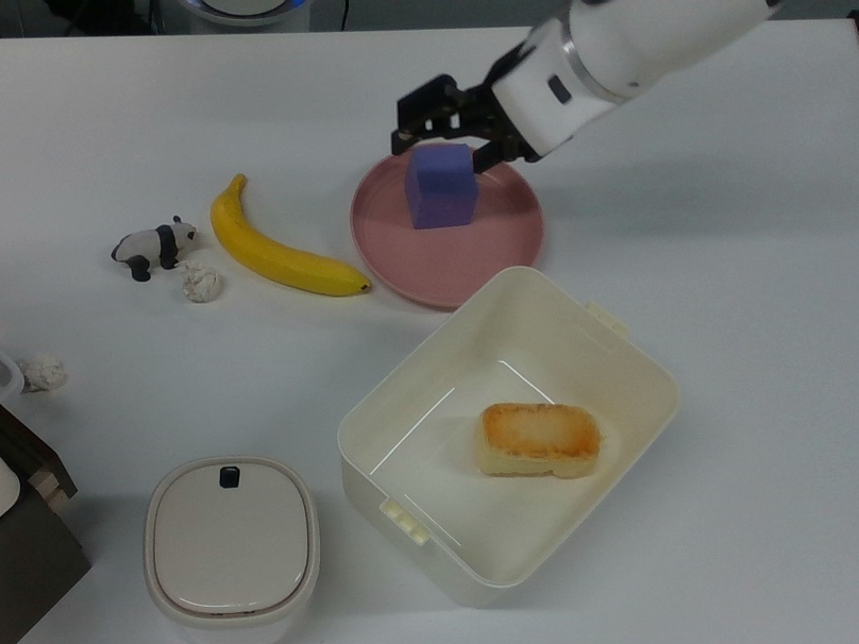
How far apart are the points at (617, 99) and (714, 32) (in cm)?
9.2
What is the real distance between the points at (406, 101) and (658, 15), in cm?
23.1
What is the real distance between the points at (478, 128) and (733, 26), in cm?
22.6
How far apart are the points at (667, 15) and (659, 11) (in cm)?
0.6
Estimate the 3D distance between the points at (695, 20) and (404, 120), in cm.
25.1
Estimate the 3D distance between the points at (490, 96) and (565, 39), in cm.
9.0
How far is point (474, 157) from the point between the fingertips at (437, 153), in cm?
4.3
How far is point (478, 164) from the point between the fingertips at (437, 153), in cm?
4.4
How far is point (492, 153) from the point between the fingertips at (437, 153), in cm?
5.0
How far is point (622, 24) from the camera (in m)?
0.629
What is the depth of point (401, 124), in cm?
78.8
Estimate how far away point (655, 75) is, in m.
0.661
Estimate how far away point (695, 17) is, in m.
0.596
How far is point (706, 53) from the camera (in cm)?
62.8
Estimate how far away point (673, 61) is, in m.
0.633
